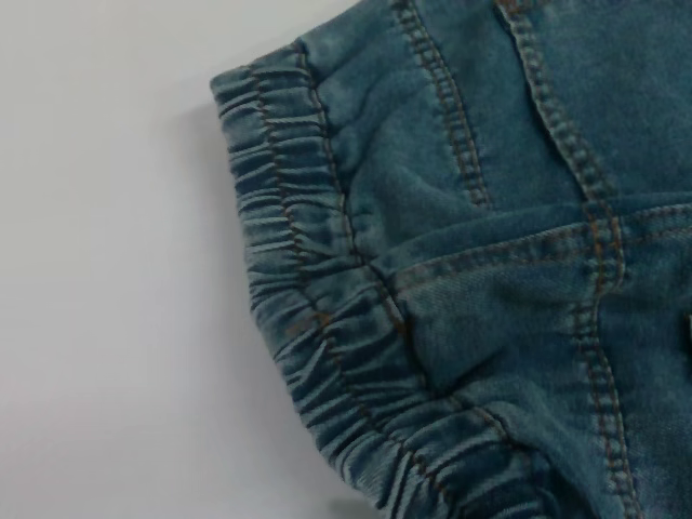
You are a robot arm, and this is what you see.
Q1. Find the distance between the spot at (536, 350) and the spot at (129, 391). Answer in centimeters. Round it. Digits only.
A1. 18

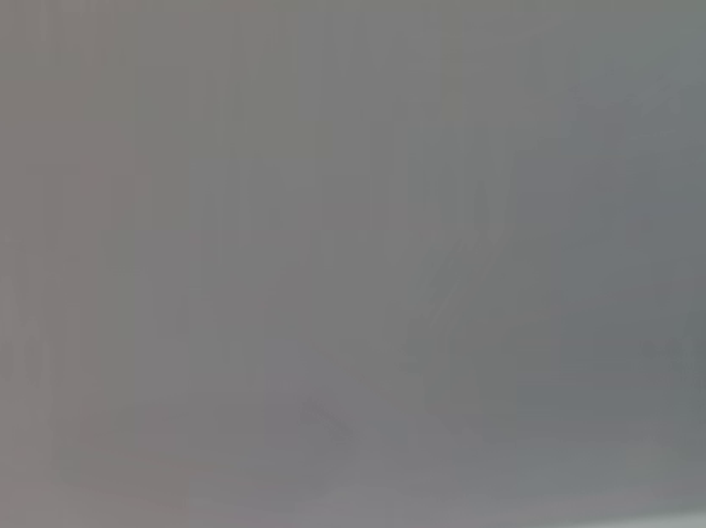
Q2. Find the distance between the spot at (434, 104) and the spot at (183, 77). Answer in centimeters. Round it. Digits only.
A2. 7

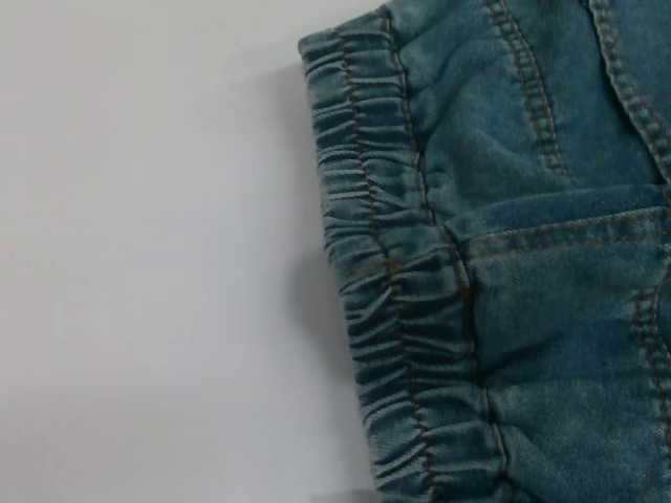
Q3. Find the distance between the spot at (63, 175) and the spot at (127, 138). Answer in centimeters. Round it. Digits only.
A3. 4

